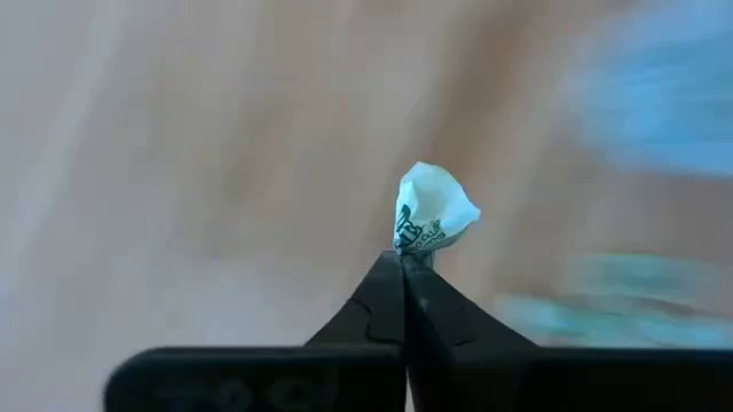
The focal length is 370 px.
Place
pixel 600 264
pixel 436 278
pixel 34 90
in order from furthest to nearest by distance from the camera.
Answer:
pixel 600 264 → pixel 34 90 → pixel 436 278

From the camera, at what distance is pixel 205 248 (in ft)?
0.540

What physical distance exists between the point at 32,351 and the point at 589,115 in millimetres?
279

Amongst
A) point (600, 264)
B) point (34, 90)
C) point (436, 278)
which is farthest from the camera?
point (600, 264)

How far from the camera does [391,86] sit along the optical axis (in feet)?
0.561

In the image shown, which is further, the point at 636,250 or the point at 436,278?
the point at 636,250

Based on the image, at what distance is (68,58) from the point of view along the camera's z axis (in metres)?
0.150

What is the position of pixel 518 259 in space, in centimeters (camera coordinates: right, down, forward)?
(7.5, 2.5, 18.7)

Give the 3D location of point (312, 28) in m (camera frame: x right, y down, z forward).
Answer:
(-0.025, -0.081, 0.163)

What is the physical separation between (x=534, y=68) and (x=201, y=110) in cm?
15.7

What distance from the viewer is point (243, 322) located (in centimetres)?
17.0

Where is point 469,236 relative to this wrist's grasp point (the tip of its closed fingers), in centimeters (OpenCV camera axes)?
(3.9, -0.6, 7.2)

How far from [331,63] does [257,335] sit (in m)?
0.129

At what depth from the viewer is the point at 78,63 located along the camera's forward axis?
151mm

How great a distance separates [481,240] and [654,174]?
102 millimetres

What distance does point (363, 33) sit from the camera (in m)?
0.167

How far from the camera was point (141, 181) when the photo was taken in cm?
15.8

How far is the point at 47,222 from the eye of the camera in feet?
0.506

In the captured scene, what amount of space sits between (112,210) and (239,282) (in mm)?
62

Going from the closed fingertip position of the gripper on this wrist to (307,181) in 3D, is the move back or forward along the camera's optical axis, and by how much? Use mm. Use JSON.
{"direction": "forward", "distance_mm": 59}

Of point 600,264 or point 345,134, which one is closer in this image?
point 345,134

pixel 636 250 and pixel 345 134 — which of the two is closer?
pixel 345 134

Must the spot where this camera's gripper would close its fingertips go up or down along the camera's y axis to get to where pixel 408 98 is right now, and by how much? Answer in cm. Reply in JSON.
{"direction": "up", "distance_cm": 7.1}

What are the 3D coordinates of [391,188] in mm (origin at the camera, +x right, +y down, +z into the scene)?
(10, -10, 175)

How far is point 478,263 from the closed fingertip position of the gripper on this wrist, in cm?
8.7

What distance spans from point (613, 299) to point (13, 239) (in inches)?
11.11

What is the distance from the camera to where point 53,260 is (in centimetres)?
15.6
